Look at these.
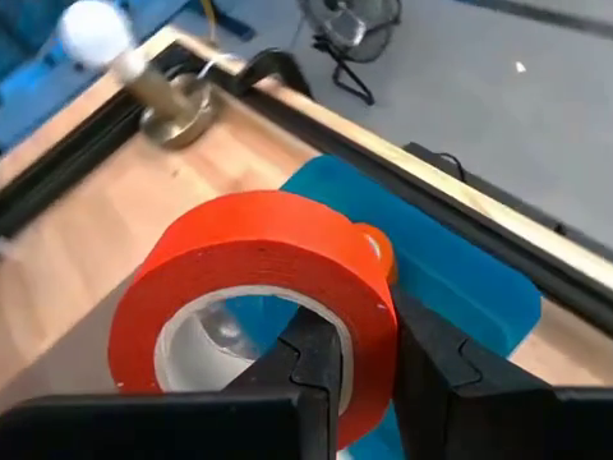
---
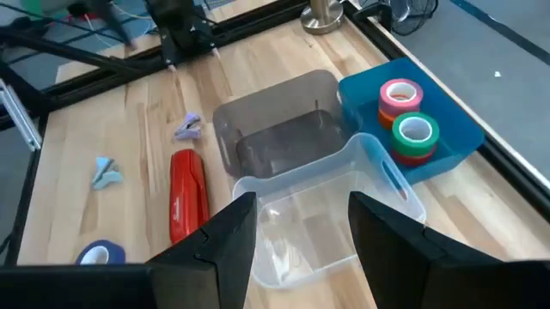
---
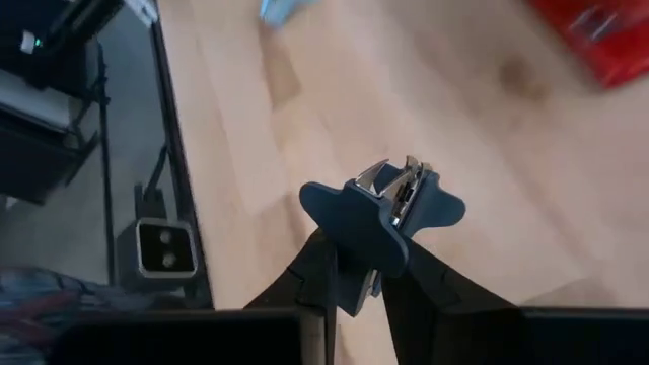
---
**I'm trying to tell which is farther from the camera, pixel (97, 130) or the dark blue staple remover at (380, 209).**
pixel (97, 130)

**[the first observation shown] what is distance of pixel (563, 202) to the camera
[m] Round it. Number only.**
1.2

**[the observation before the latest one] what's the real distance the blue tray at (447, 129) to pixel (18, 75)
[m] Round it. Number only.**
0.8

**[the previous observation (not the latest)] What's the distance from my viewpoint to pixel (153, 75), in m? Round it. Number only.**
0.6

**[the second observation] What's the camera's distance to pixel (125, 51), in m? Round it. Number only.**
0.7

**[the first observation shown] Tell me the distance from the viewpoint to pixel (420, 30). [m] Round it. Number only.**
1.8

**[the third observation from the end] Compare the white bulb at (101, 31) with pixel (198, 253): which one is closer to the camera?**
pixel (198, 253)

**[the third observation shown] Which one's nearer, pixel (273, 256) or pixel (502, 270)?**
pixel (502, 270)

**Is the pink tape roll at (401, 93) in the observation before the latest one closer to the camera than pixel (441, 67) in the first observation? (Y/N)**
Y

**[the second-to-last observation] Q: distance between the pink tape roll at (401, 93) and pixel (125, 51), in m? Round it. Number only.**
0.7

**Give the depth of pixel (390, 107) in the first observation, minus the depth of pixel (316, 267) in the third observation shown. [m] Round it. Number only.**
1.5

